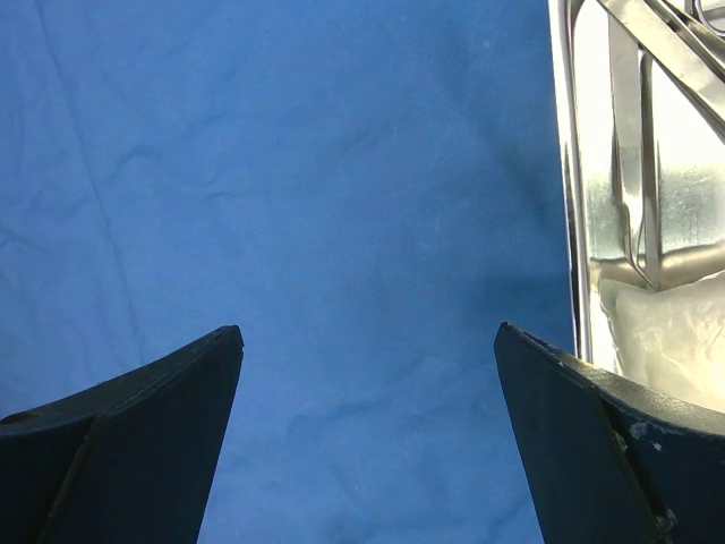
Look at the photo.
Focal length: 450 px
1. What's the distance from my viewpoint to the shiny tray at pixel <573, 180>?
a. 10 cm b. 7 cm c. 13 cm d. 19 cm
d.
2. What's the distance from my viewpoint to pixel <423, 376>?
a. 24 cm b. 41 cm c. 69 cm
a.
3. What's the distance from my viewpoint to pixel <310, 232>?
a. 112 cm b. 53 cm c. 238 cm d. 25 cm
d.
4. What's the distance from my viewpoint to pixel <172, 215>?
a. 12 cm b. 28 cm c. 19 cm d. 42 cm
b.
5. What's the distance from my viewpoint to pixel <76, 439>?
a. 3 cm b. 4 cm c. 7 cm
c.
